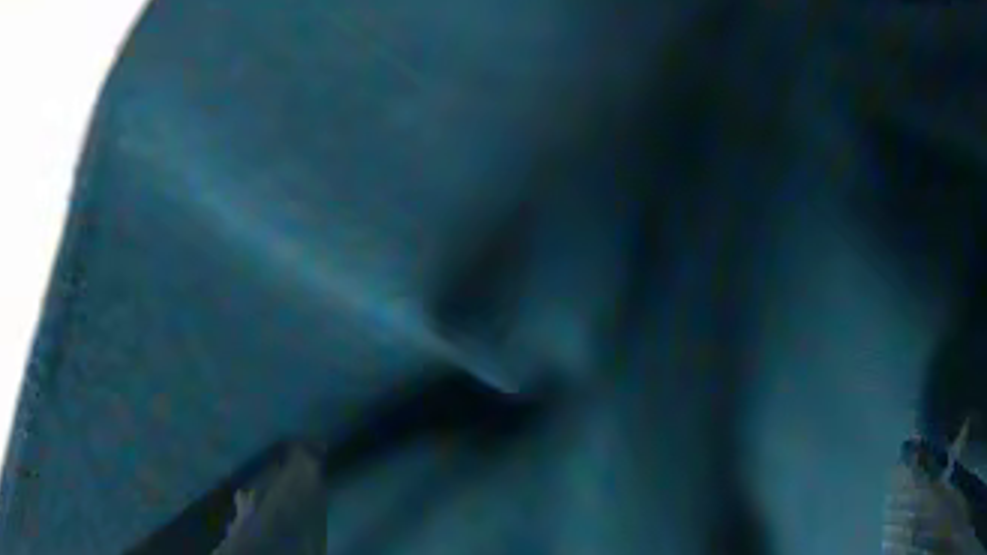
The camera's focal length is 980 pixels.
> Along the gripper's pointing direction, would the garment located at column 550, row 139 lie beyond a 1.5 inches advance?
Yes
